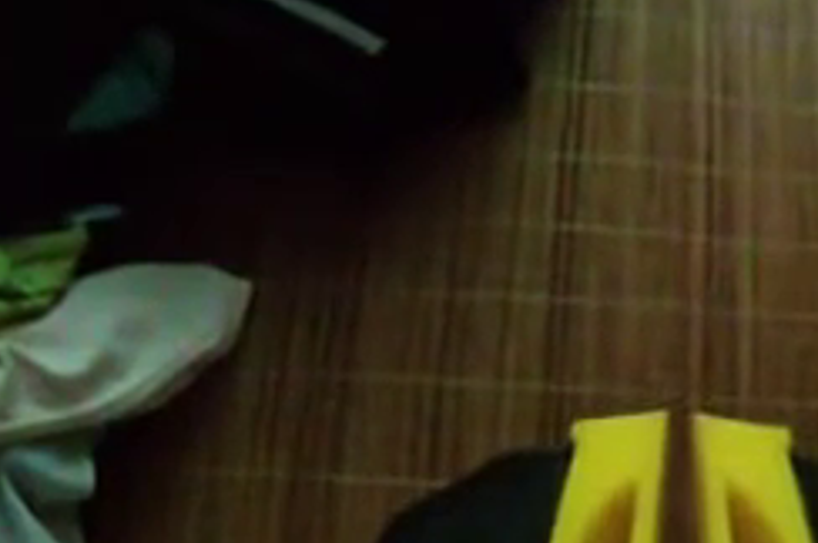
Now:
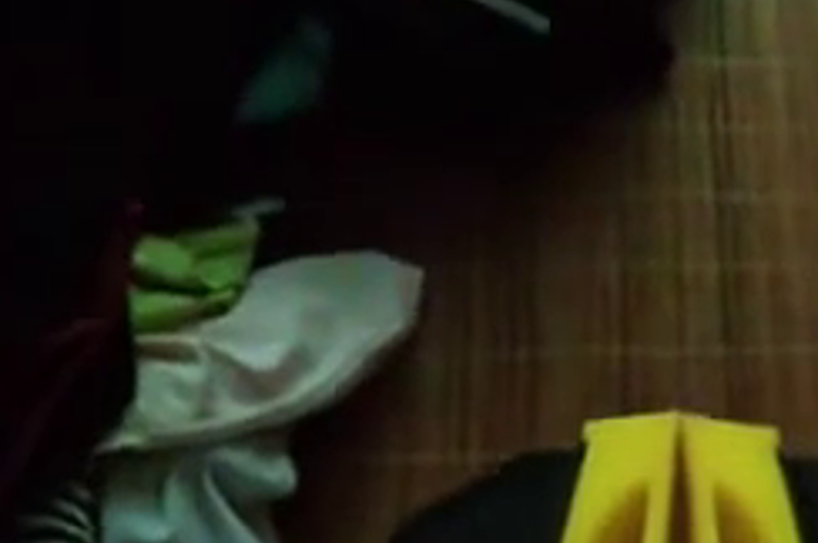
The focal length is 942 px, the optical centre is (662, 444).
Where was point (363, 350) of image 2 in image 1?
[177, 361]
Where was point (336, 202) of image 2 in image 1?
[174, 213]
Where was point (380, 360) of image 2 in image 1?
[194, 372]
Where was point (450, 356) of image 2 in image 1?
[267, 374]
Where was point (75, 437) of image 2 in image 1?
out of view
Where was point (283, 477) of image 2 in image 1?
[83, 480]
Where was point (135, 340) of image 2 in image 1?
out of view
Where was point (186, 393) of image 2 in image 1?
out of view
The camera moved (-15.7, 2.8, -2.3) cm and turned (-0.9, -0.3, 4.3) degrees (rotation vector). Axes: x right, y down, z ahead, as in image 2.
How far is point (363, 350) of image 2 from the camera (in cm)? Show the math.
In image 1: (177, 361)
Lens distortion: too large to triangulate
Estimated depth ≈ 72.7 cm
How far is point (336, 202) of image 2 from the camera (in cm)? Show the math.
In image 1: (174, 213)
Lens distortion: too large to triangulate
Estimated depth ≈ 78.8 cm
